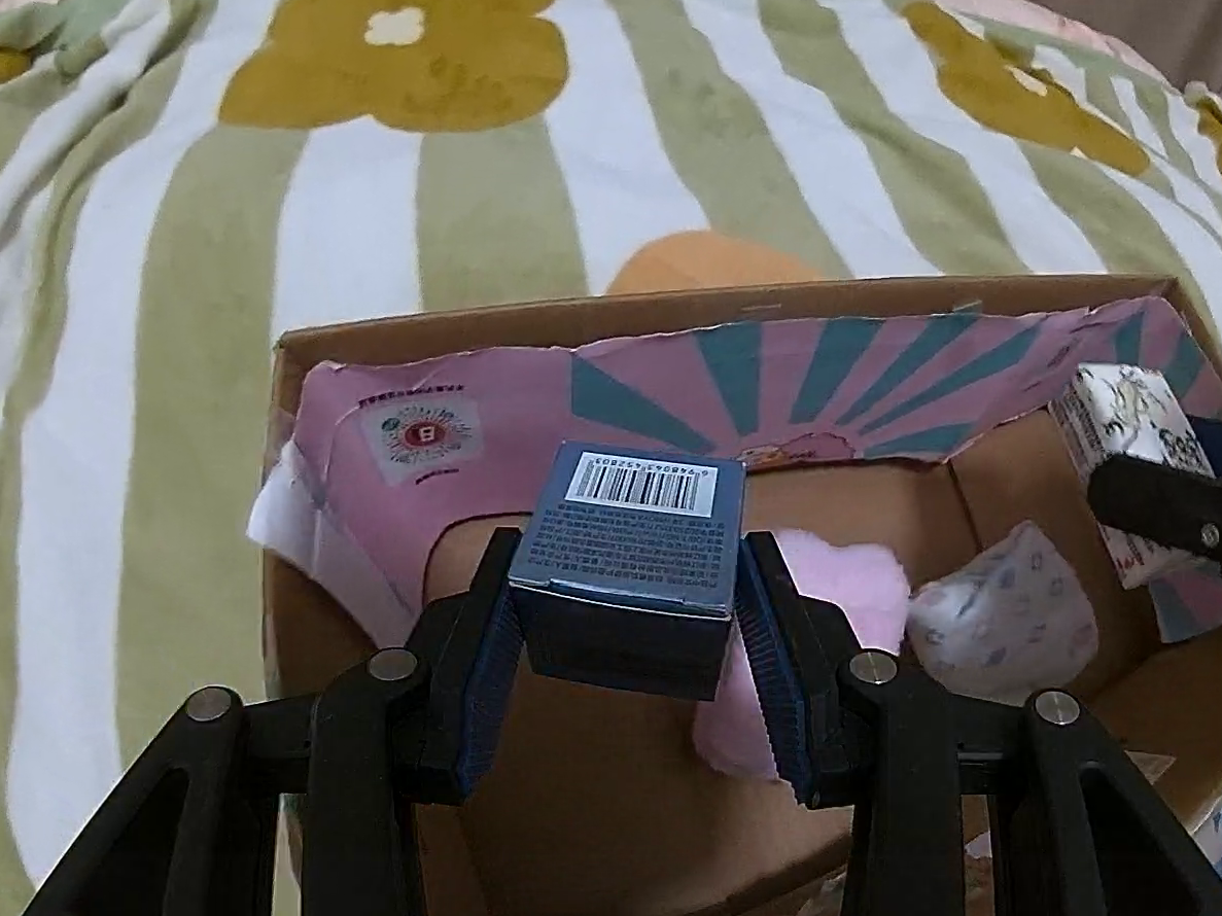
The small blue box near x=625, y=564 — how wide is it in reality (cm)? No need to be exact.
Answer: ~4 cm
Can you see whether the small blue box near x=625, y=564 or the flowered blanket near x=465, y=169 is farther from the camera?
Answer: The flowered blanket
